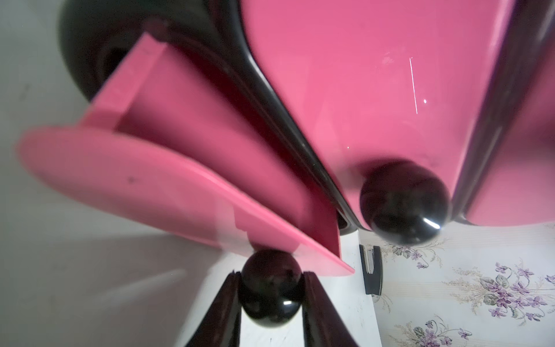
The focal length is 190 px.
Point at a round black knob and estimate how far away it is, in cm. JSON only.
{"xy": [405, 201], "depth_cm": 6.7}
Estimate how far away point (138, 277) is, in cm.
7.6
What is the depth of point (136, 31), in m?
0.046
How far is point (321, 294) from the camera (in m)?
0.077
